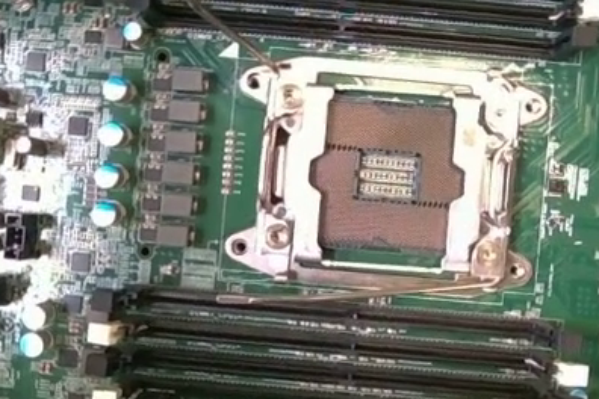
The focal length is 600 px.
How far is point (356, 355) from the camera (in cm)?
20.2
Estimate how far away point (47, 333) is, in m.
0.203
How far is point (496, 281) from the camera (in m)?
0.199
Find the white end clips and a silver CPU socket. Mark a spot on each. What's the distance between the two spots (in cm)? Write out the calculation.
White end clips: pixel (569, 372), depth ≈ 18.6 cm
Silver CPU socket: pixel (384, 176), depth ≈ 20.3 cm
Offset across the image ≈ 8.4 cm
Depth offset = 20.3 - 18.6 = 1.7 cm
Distance = sqrt(offset across the image^2 + depth offset^2) = sqrt(8.4^2 + 1.7^2) = 8.6 cm
